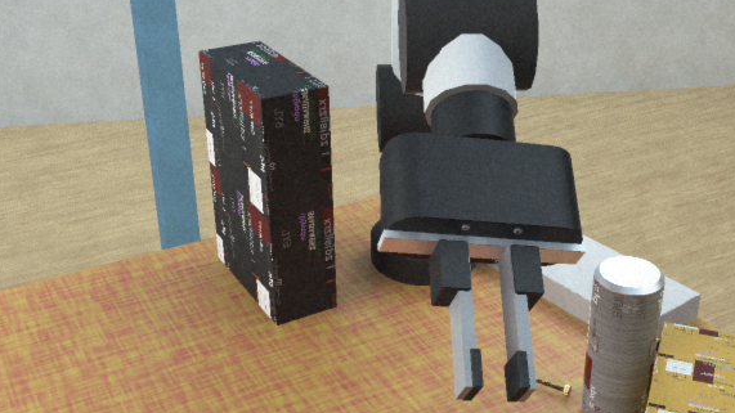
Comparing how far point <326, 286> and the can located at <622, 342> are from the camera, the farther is point <326, 286>.
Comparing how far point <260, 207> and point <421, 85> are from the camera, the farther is point <260, 207>.
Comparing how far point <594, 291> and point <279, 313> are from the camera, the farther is point <279, 313>.
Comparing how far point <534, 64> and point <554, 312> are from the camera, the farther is point <554, 312>.
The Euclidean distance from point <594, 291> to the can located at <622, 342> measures 44 mm.
